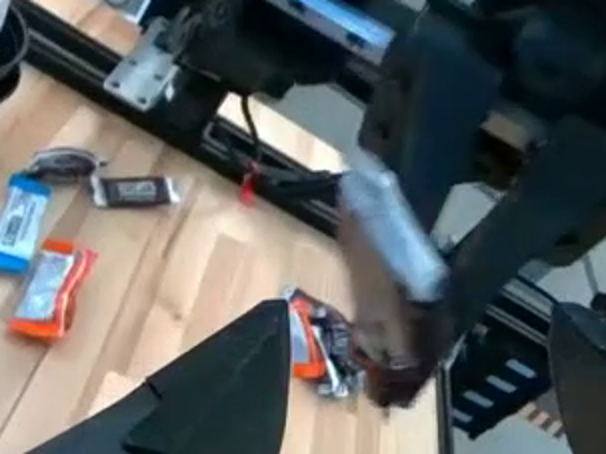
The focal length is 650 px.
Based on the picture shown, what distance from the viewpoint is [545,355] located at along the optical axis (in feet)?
2.677

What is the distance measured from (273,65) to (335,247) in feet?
1.781

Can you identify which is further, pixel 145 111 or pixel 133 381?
pixel 145 111

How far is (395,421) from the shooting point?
2.021 feet

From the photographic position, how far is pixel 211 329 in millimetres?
571

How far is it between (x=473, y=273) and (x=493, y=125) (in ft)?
0.160

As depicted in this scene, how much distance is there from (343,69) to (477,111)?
5.8 centimetres

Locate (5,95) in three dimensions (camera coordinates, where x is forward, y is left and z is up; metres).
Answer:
(0.494, 0.217, 0.097)

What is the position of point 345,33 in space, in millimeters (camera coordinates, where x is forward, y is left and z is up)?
(181, -12, 55)

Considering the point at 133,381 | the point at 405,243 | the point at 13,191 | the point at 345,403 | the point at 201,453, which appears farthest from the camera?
the point at 345,403

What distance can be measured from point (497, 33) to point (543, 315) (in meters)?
0.747

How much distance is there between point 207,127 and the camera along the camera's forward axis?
0.706 metres

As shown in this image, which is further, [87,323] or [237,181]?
[237,181]

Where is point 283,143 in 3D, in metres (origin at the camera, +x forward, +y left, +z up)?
(0.806, 0.023, 0.104)

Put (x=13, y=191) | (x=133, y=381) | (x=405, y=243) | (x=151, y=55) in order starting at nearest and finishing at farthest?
(x=405, y=243)
(x=133, y=381)
(x=13, y=191)
(x=151, y=55)

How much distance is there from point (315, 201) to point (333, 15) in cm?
56.6

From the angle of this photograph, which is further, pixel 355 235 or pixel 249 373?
pixel 355 235

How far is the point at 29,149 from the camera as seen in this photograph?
0.592m

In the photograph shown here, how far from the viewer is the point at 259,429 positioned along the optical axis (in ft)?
0.281

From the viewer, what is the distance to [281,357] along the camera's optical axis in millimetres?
96

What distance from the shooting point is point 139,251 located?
1.918 feet

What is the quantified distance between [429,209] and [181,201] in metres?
0.521

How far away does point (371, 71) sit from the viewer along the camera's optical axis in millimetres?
190
